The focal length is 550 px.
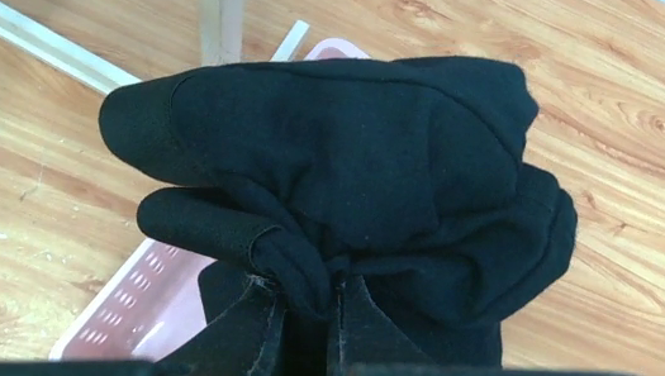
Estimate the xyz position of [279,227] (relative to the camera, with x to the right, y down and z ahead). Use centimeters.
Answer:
(-1.3, 0.9, 12.9)

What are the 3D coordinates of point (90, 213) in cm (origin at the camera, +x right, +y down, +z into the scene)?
(-18.4, 1.9, 41.5)

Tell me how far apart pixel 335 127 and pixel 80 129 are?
359mm

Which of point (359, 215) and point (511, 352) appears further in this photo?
point (511, 352)

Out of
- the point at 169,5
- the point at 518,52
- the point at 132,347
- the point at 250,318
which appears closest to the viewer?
the point at 250,318

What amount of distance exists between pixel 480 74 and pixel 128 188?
1.139ft

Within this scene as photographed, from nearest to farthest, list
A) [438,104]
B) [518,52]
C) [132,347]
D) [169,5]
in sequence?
1. [438,104]
2. [132,347]
3. [169,5]
4. [518,52]

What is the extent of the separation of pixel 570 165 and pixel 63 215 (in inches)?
17.38

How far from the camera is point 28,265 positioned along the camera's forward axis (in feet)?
1.300

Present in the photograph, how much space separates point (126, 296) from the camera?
35.5cm

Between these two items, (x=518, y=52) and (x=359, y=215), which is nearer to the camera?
(x=359, y=215)

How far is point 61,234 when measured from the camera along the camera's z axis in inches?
16.01

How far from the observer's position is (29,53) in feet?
1.409

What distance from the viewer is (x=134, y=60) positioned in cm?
45.8

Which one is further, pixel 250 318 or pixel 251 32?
pixel 251 32

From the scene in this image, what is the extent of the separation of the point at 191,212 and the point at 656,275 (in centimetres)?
49.2

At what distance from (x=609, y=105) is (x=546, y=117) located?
75mm

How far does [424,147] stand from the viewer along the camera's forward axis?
13.6 centimetres

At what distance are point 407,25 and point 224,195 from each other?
42.1 cm

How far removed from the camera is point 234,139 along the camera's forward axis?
0.137 metres

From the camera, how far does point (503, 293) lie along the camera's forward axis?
149 millimetres

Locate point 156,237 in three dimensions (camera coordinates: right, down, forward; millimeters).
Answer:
(-50, 14, 156)

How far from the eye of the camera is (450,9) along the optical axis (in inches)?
21.12
